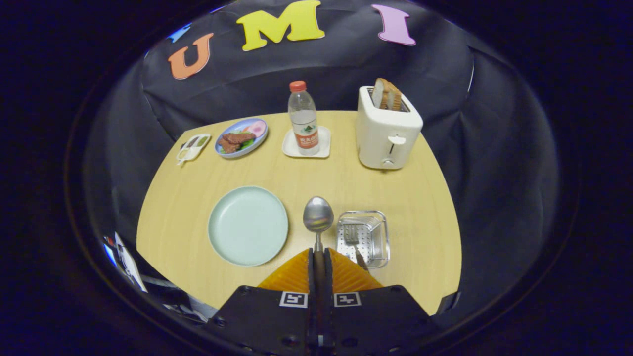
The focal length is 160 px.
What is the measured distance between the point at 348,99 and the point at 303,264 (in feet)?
2.373

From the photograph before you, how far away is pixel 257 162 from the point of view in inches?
17.42

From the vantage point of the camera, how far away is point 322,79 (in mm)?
536

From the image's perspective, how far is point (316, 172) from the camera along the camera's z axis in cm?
40.5

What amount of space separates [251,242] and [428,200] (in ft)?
1.396

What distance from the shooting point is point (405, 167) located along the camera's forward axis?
0.390m

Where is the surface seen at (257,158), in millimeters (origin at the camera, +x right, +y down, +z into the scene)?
(-193, -81, 452)

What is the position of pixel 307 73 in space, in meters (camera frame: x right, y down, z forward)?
(-0.057, -0.513, 0.511)

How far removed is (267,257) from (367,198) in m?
0.261

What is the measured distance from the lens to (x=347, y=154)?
431 mm

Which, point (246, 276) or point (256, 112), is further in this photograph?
point (256, 112)

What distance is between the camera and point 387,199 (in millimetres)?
344

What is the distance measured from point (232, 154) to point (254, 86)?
0.424m

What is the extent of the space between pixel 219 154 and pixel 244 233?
1.012 feet

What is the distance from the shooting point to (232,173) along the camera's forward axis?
0.422 metres

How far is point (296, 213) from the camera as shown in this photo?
1.119ft

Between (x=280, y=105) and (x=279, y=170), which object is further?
(x=280, y=105)

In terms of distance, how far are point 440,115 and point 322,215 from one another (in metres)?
0.826

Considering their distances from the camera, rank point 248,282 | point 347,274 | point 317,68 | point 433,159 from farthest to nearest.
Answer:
1. point 317,68
2. point 433,159
3. point 248,282
4. point 347,274

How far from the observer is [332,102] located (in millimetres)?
636

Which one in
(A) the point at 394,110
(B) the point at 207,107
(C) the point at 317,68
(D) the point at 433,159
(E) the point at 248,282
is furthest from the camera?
(B) the point at 207,107

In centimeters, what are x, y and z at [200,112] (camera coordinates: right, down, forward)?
(-69.7, -45.3, 62.4)
